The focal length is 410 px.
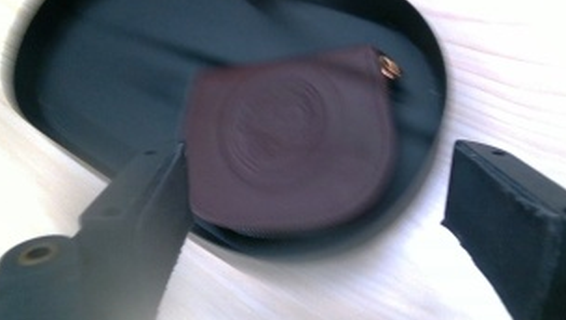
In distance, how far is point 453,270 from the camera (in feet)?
0.57

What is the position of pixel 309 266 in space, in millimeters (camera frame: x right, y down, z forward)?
(13, 50, 192)

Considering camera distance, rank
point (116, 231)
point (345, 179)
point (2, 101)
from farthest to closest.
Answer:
point (2, 101) > point (345, 179) > point (116, 231)

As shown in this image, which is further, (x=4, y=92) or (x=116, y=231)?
(x=4, y=92)

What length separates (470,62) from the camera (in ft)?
0.66

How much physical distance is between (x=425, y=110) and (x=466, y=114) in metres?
0.02

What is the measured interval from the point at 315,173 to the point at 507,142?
89mm

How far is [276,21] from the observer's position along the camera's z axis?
245 millimetres

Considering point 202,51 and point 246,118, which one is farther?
point 202,51

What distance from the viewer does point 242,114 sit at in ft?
0.65

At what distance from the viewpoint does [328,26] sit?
0.758ft

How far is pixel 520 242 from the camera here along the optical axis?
0.247 ft

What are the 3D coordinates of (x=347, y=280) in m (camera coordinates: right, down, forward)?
(0.029, 0.054, 0.185)

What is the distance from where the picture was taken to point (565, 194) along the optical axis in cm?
7.4

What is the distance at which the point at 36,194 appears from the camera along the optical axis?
262mm

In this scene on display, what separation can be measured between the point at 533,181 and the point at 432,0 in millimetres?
172

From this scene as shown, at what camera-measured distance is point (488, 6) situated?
208 millimetres

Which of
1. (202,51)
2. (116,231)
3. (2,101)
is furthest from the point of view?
(2,101)

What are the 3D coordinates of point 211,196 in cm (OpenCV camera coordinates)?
(-3.4, 1.7, 19.3)

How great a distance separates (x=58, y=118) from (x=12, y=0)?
158 mm

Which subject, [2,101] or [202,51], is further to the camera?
[2,101]

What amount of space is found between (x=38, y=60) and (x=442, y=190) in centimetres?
28.8

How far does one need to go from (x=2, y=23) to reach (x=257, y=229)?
320 mm
